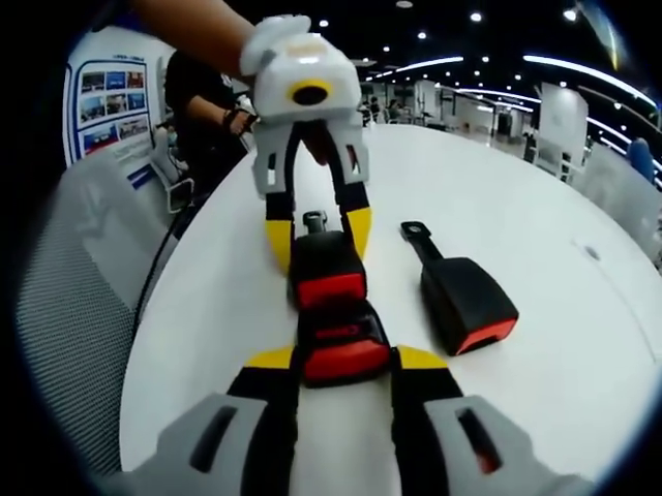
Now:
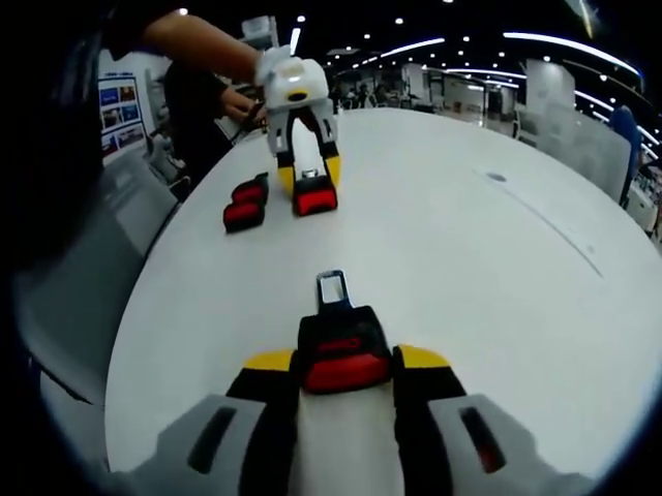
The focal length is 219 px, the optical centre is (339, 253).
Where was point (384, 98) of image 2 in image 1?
[397, 114]
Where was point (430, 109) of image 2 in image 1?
[443, 128]
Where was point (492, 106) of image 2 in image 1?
[501, 129]
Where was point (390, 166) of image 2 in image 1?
[505, 230]
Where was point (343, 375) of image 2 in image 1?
moved
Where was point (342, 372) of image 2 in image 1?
moved
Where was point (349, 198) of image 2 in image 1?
hidden
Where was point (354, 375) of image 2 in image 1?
moved
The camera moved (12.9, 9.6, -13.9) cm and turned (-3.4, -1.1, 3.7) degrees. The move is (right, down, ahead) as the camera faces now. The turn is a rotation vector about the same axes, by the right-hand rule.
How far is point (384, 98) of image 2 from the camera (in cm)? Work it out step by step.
Match in image 1: (397, 114)
Lens distortion: too large to triangulate
Depth by eye ≈ 478.8 cm
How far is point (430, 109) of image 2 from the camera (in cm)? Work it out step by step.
Match in image 1: (443, 128)
Lens distortion: too large to triangulate
Depth by eye ≈ 443.0 cm
